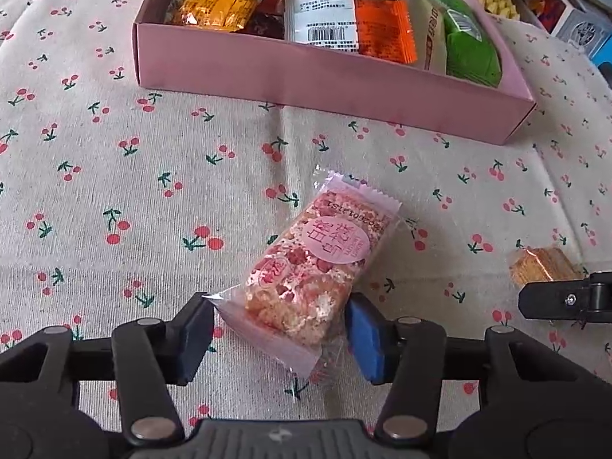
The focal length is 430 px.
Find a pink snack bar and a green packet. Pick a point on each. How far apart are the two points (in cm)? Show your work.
Pink snack bar: pixel (302, 281), depth ≈ 14.8 cm
Green packet: pixel (471, 51), depth ≈ 26.1 cm
Gap across the image ≈ 18.3 cm
Depth gap = 26.1 - 14.8 = 11.3 cm
Straight-line distance = sqrt(gap across the image^2 + depth gap^2) = sqrt(18.3^2 + 11.3^2) = 21.5 cm
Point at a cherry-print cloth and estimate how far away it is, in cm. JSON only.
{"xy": [6, 188], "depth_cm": 18.3}
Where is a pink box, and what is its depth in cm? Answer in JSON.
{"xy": [175, 58], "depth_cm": 21.4}
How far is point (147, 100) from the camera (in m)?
0.226
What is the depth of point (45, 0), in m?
0.268
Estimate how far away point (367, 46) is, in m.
0.217
